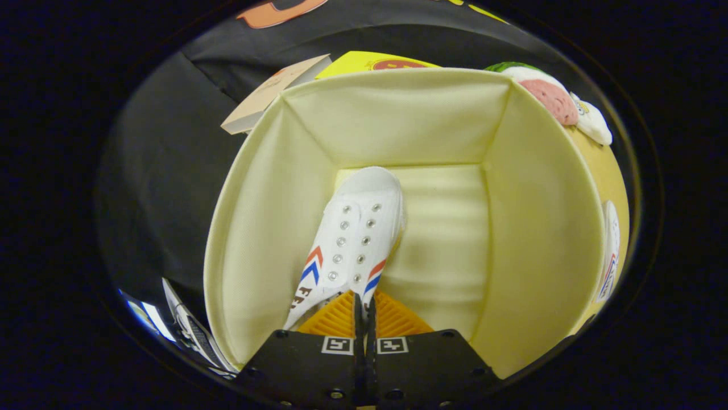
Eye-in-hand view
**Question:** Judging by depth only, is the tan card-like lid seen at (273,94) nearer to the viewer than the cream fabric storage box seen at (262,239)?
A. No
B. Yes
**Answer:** A.

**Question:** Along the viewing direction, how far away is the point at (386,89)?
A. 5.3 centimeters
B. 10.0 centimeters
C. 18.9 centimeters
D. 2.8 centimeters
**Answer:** B.

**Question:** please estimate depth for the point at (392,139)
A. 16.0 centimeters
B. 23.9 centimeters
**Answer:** A.

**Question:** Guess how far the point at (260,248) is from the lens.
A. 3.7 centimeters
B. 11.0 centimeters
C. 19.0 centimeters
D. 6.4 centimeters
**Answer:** B.

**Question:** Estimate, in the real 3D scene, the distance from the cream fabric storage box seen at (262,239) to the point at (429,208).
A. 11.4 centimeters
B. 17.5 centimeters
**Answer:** B.

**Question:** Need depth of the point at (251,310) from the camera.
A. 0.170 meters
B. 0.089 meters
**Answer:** B.

